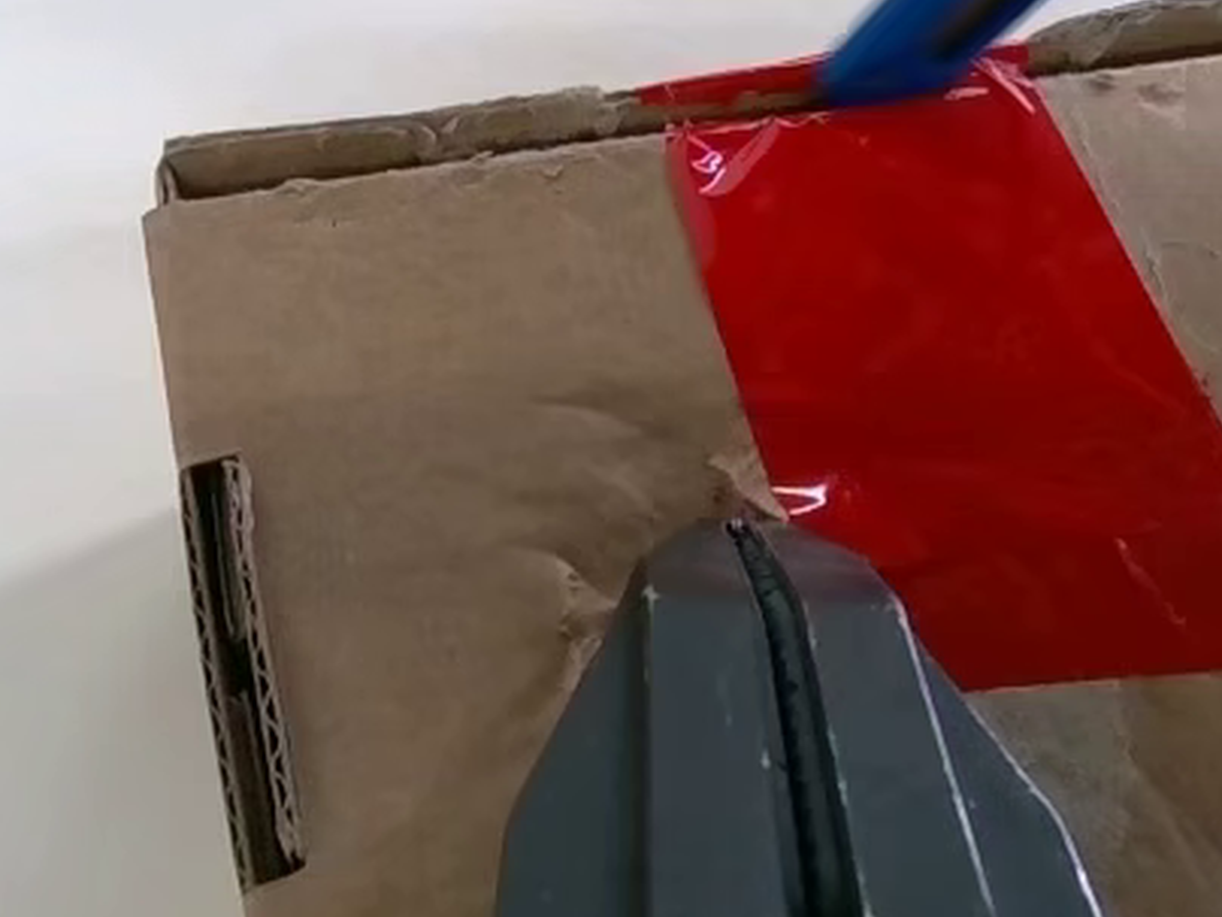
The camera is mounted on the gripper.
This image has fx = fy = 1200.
The length of the red tape is what?
(1) 10.7 centimetres (2) 6.6 centimetres
(2)
